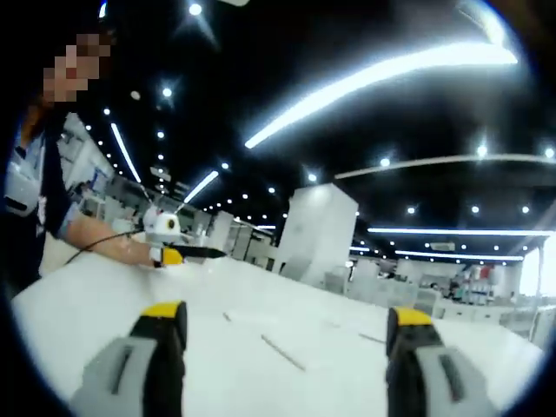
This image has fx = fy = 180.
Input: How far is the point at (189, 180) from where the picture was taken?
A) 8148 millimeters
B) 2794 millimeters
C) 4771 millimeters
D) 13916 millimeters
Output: C
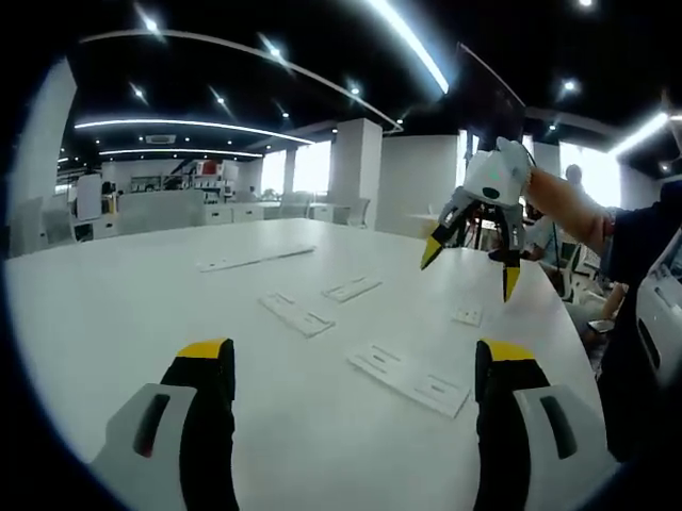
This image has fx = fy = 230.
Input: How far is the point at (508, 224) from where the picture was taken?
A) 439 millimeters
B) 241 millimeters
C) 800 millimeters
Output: B
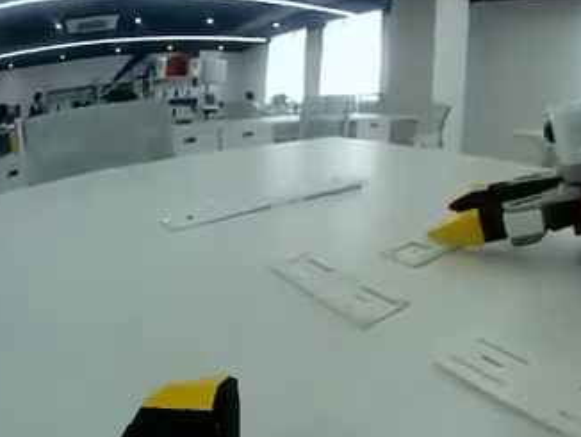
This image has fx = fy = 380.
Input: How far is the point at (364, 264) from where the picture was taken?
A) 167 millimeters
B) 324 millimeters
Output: B
